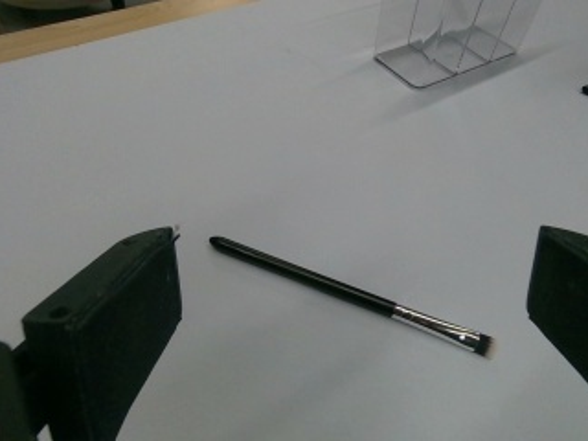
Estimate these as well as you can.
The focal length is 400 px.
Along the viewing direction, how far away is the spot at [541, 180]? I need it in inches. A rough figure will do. ~10 in
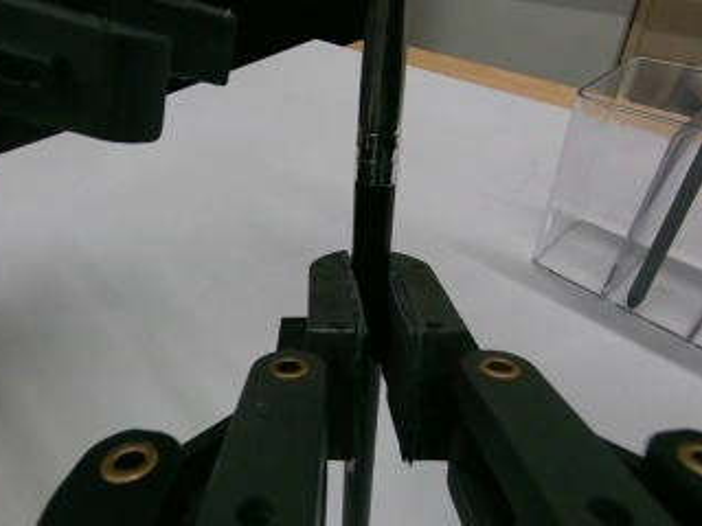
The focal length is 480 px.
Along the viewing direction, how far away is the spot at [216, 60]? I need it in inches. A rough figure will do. ~6 in
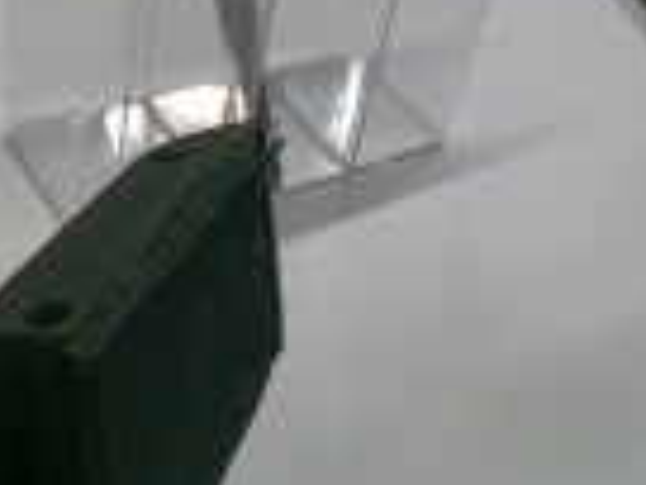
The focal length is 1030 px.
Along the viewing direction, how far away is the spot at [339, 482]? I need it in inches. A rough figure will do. ~10 in
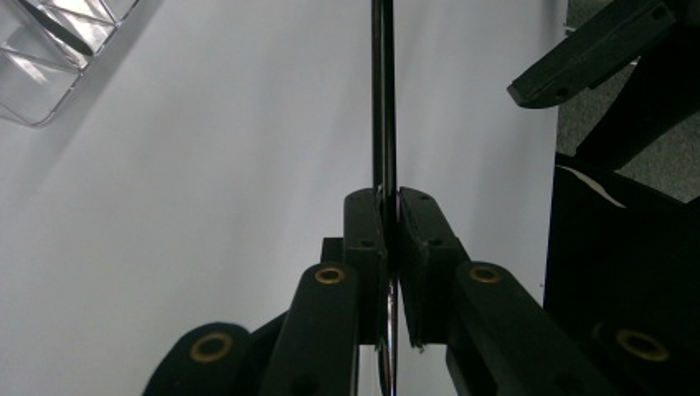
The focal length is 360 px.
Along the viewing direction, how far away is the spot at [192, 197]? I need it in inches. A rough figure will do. ~8 in
